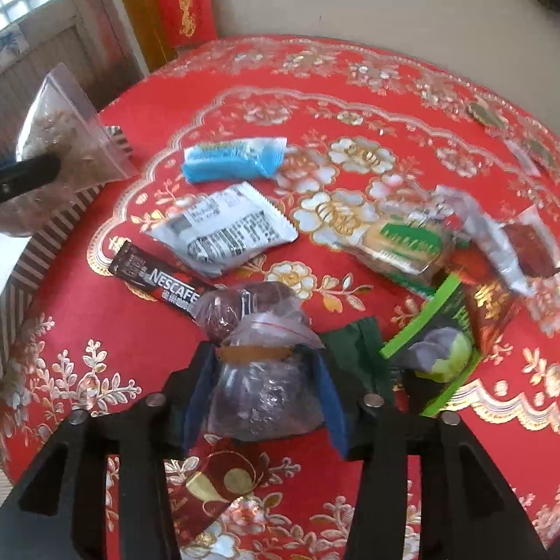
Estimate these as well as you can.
Between the white packet at (227, 232) and the green wrappers at (437, 350), which is at greater depth?
The white packet.

What's the distance to the blue packet at (231, 160) from the camera position? Roughly is fine.
It's roughly 184mm from the lens.

Compare the coffee stick at (161, 280) with the red tabletop at (353, 110): which one is closer to the camera?
The coffee stick is the nearer one.

What's the grasp width for the white packet at (227, 232)? Roughly is fine.
Roughly 71mm.

